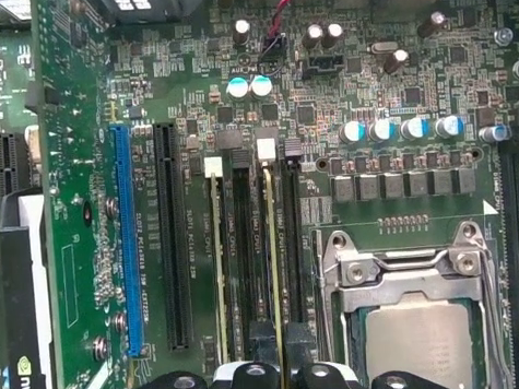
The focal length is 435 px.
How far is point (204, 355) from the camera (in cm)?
17.8
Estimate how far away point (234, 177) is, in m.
0.17
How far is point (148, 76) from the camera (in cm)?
17.8
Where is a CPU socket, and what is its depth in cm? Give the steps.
Location: (418, 345)
Opposite edges: (320, 328), (501, 314)
Size in pixels = √((501 - 320)² + (328 - 314)²) = 182 px
Real size ≈ 7.8 cm
Distance = focal length · real size / size in pixels = 435 · 7.8 / 182 = 18.6 cm
